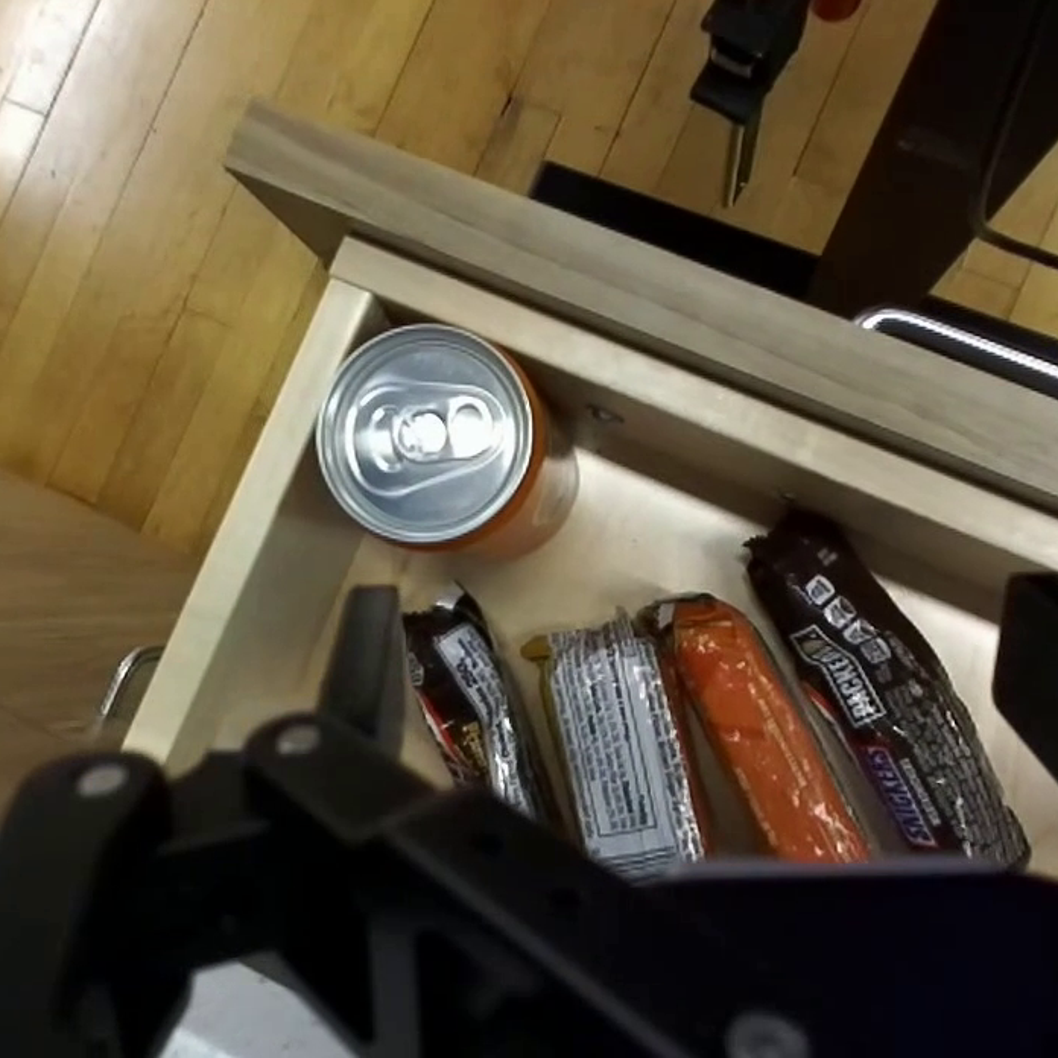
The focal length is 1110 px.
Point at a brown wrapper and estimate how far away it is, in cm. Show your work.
Location: (864, 657)
Edges: (840, 730), (940, 665)
Size in pixels = √((940 - 840)² + (730 - 665)²) = 119 px
Actual size ≈ 3.4 cm
Depth = focal length · actual size / size in pixels = 1110 · 3.4 / 119 = 31.7 cm
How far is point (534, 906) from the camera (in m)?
0.08
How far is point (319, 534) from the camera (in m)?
0.33
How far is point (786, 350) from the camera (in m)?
0.26
